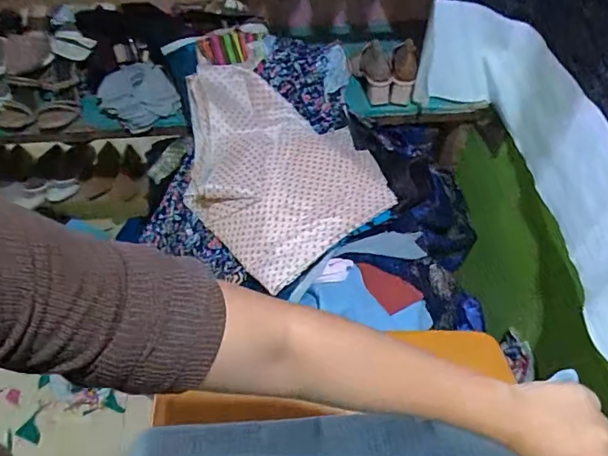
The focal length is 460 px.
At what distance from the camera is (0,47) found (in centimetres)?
111.9

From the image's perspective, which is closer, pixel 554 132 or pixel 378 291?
pixel 378 291

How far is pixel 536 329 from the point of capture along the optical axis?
1.155 meters

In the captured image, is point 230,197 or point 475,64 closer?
point 230,197

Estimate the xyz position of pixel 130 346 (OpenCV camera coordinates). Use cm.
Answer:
(-9.0, 6.2, 24.0)

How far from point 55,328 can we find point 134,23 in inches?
41.86

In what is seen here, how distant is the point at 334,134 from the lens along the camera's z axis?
100.5 centimetres

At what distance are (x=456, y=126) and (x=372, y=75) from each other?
25.0 centimetres

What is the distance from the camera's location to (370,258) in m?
0.862

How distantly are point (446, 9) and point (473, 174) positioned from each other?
0.416 metres

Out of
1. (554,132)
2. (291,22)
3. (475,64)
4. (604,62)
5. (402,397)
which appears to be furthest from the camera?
(291,22)

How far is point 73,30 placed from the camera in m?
1.135

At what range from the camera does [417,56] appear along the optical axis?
1.011m

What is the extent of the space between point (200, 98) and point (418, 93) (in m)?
0.512

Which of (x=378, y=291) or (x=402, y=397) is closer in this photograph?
(x=402, y=397)

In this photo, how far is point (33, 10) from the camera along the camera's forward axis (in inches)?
44.76

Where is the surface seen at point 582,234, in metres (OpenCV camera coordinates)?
(0.499, 0.012, 0.828)

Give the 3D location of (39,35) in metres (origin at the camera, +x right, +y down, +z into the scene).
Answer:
(-0.624, -0.454, 1.093)

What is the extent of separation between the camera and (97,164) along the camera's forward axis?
4.935 ft

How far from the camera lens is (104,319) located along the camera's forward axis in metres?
0.230

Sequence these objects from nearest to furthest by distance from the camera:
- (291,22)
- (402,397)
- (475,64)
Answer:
(402,397)
(475,64)
(291,22)

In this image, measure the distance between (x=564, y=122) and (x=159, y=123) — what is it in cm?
88.8

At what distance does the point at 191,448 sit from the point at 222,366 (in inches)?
11.07
